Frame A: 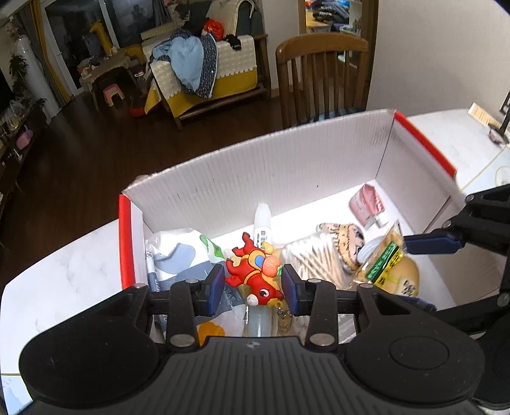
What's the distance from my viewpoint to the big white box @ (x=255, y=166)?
0.205 meters.
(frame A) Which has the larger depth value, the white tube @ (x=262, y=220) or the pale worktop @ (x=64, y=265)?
The pale worktop.
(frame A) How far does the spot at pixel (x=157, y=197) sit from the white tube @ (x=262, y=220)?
0.098 meters.
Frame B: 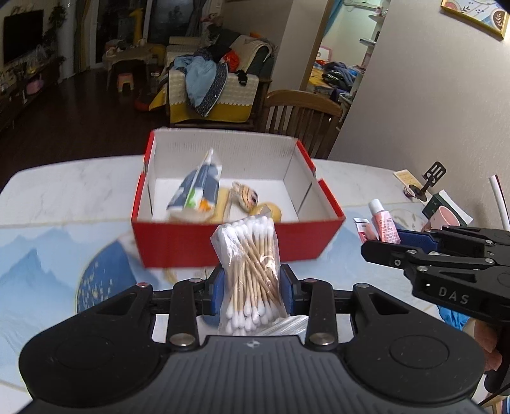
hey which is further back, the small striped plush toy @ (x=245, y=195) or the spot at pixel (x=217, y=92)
The spot at pixel (x=217, y=92).
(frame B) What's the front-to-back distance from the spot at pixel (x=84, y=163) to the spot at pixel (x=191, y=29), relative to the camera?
2.849 meters.
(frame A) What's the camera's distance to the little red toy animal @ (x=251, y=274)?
0.152 meters.
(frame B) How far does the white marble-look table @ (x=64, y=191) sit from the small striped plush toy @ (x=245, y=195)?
0.369 meters.
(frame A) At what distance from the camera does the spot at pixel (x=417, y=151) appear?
0.189 meters.
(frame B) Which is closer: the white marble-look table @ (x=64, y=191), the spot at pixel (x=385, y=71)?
The white marble-look table @ (x=64, y=191).
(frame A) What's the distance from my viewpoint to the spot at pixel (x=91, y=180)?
1.520 meters.
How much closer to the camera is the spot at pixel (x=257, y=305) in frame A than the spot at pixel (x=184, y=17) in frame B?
2.923 meters.
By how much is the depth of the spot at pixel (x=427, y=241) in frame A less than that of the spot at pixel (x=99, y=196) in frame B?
0.245 meters.
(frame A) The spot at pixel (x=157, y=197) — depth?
0.191 meters.
